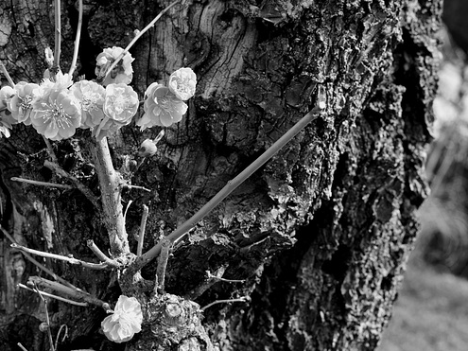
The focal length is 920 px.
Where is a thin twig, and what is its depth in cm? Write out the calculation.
Location: (231, 185)
Edge pixels: (130, 269), (323, 104)
Apparent size = sqrt((323 - 130)^2 + (269 - 104)^2) = 254 px
Physical size: about 13.5 cm
Depth = focal length * physical size / apparent size = 920 * 13.5 / 254 = 48.9 cm
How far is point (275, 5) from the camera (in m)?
0.547
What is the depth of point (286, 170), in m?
0.569
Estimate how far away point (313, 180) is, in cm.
57.9
